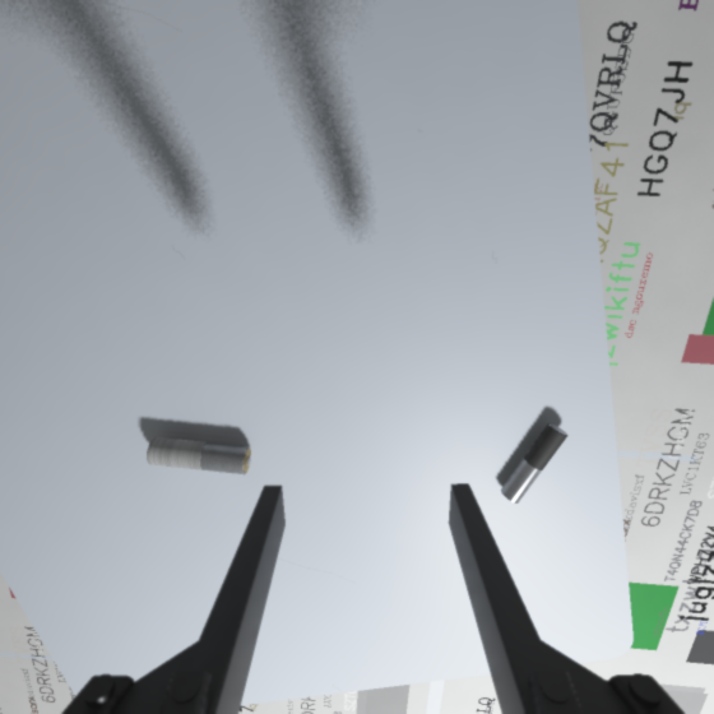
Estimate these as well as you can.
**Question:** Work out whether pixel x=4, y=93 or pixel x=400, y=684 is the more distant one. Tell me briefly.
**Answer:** Pixel x=400, y=684 is more distant.

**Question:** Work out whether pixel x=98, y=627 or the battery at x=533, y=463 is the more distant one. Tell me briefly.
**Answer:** Pixel x=98, y=627 is more distant.

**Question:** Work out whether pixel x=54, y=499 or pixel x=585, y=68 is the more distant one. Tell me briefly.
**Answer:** Pixel x=54, y=499 is more distant.

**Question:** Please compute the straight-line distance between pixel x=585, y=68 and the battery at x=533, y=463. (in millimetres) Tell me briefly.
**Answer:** Approximately 172 mm.

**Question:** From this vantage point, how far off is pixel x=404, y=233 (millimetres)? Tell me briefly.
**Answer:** I'd estimate 187 mm.

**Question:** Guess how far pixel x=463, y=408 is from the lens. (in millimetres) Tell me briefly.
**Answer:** 210 mm, roughly.

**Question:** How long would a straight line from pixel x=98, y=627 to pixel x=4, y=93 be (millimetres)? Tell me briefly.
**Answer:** The distance is about 301 mm.

